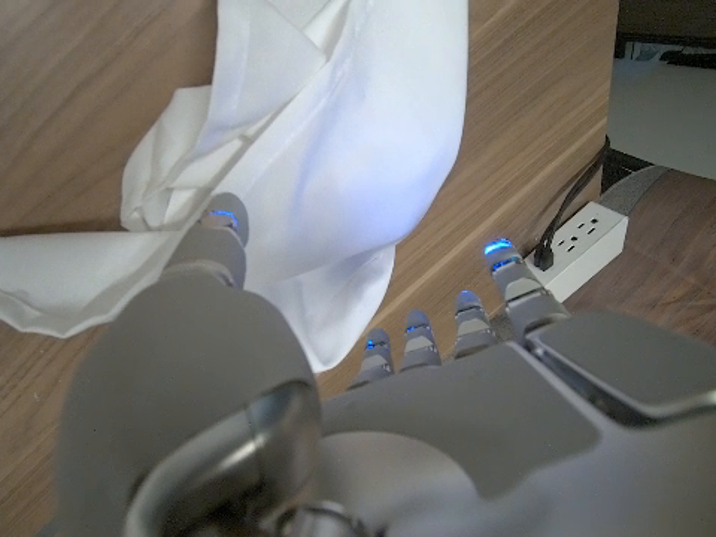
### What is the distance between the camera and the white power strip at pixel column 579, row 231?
Approx. 43.0 centimetres.

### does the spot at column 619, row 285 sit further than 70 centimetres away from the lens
No.

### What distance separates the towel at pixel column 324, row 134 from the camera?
Approx. 16.7 centimetres.

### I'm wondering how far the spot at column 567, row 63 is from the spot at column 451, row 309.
Approx. 25.0 centimetres.

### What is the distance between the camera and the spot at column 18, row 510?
Approx. 25.8 centimetres.

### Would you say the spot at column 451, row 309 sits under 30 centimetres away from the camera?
No.

